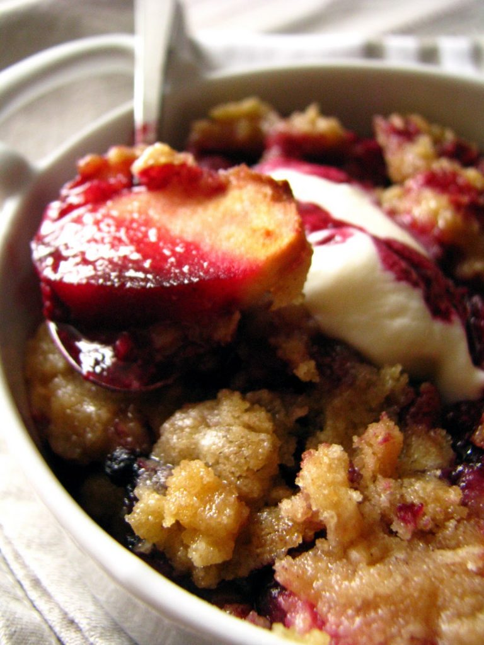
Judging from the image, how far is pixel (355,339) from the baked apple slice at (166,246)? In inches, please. The distance is about 1.6 inches.
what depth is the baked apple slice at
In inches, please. It's roughly 7.4 inches from the lens.
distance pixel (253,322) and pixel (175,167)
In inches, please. My estimate is 1.4 inches.
